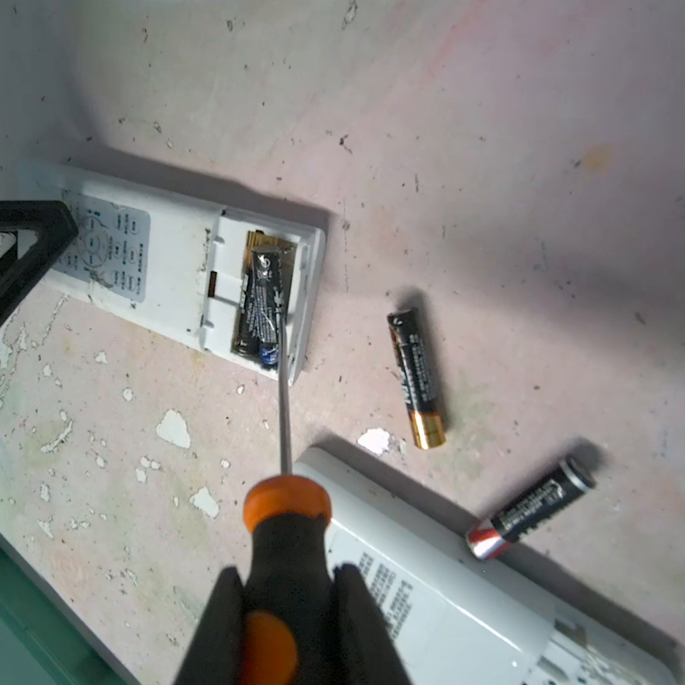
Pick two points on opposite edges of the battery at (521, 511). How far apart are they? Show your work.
Real span: about 4.2 cm
Edge pixels: (470, 548), (584, 468)
Span in the image = sqrt((584 - 470)^2 + (548 - 468)^2) = 139 px
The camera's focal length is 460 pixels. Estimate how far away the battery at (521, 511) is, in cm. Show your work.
Distance from the camera = focal length * real span / span in the image = 460 * 4.2 / 139 = 13.9 cm
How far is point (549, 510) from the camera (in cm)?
13.7
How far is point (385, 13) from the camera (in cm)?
14.3
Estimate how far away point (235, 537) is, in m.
0.213
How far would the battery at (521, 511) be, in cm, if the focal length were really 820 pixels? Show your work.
Distance from the camera = focal length * real span / span in the image = 820 * 4.2 / 139 = 24.8 cm
